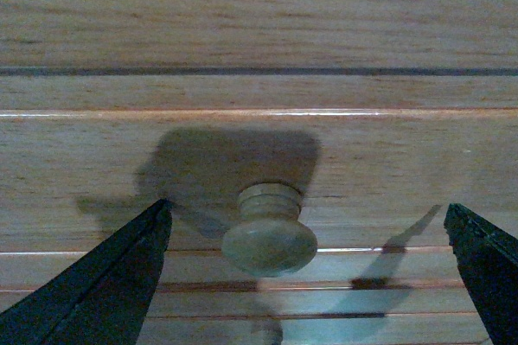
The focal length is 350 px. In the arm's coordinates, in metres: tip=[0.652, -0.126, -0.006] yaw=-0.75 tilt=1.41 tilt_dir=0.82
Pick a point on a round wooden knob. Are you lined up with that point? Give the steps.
Round wooden knob: at (270, 236)
Going straight down, the gripper lands at: (306, 215)
Gap right in the picture ≈ -0.011 m
Gap up in the picture ≈ -0.016 m
Picture right, in the arm's axes = (cos(yaw), sin(yaw)) = (cos(-0.75), sin(-0.75)) = (0.732, -0.682)
Picture up, in the arm's axes = (-sin(yaw), cos(yaw)) = (0.682, 0.732)
Move = gap right · picture right + gap up · picture up = -0.011 · (0.732, -0.682) + (-0.016) · (0.682, 0.732) = (-0.019, -0.004) m
Goal = tip + move = (0.652, -0.126) + (-0.019, -0.004) = (0.633, -0.130) m
Distance to move = √((-0.019)² + (-0.004)²) = 0.019 m
Lined up (within 0.02 m)? 0.019 < 0.02, so yes
